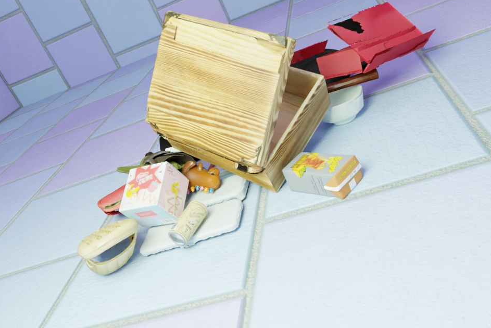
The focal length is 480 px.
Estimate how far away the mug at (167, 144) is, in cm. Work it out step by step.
Edge pixels: (159, 136), (199, 160)
True size across the line of sight ~ 11.5 cm
Size in pixels = sqrt((199 - 159)**2 + (160 - 136)**2) = 47 px
Distance from the camera = focal length * true size / size in pixels = 480 * 11.5 / 47 = 117.4 cm
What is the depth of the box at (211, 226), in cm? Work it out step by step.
Edge pixels: (140, 250), (245, 195)
True size across the line of sight ~ 23.3 cm
Size in pixels = sqrt((245 - 140)**2 + (250 - 195)**2) = 119 px
Distance from the camera = focal length * true size / size in pixels = 480 * 23.3 / 119 = 94.0 cm
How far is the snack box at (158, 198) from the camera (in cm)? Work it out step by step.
Edge pixels: (122, 195), (187, 195)
True size across the line of sight ~ 12.3 cm
Size in pixels = 187 - 122 = 65 px
Distance from the camera = focal length * true size / size in pixels = 480 * 12.3 / 65 = 90.8 cm
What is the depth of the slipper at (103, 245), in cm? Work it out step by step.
Edge pixels: (80, 256), (137, 223)
True size across the line of sight ~ 12.5 cm
Size in pixels = sqrt((137 - 80)**2 + (256 - 223)**2) = 66 px
Distance from the camera = focal length * true size / size in pixels = 480 * 12.5 / 66 = 90.9 cm
